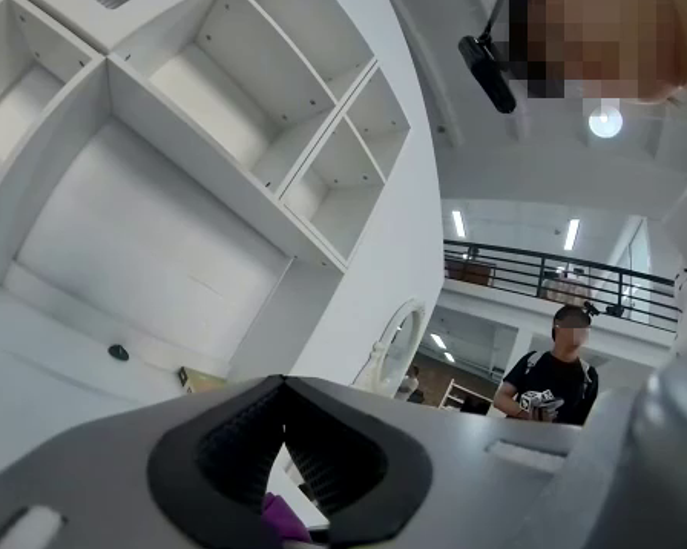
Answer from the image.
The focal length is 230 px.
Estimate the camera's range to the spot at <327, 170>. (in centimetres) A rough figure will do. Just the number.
76
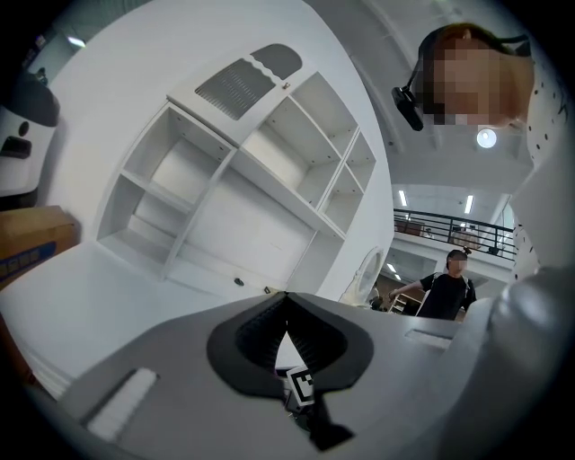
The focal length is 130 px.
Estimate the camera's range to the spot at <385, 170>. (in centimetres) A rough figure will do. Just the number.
141
